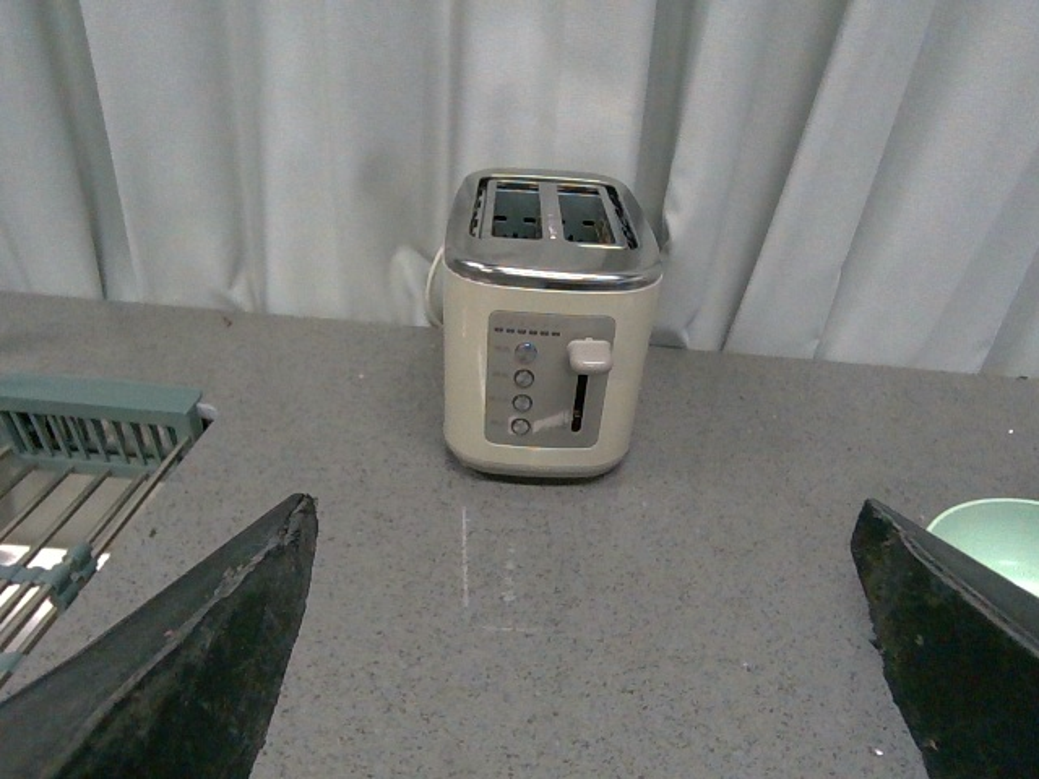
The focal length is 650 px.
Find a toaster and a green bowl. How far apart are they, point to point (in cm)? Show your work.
Toaster: pixel (549, 250), depth ~ 43.2 cm
Green bowl: pixel (994, 531), depth ~ 42.8 cm
Gap across the image ~ 35.1 cm
Depth gap = 43.2 - 42.8 = 0.4 cm
Total distance = sqrt(gap across the image**2 + depth gap**2) = sqrt(35.1**2 + 0.4**2) = 35.1 cm
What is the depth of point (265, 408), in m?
0.59
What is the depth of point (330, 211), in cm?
67.6
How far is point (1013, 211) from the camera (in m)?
0.61
